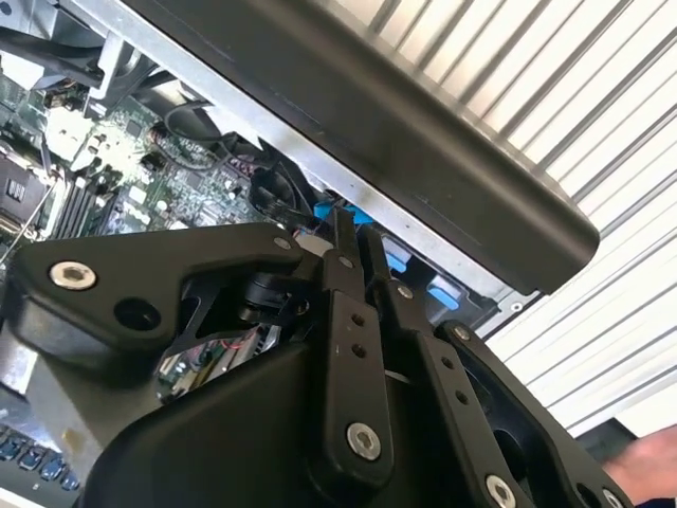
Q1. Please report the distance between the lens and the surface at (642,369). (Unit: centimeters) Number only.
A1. 38.8

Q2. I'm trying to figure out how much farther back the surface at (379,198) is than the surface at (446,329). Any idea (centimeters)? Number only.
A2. 4.7

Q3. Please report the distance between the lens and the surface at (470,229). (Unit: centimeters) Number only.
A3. 16.7

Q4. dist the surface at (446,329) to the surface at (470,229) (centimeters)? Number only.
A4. 6.0

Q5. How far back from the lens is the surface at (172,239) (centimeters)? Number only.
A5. 9.4

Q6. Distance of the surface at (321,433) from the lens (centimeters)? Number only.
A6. 6.6

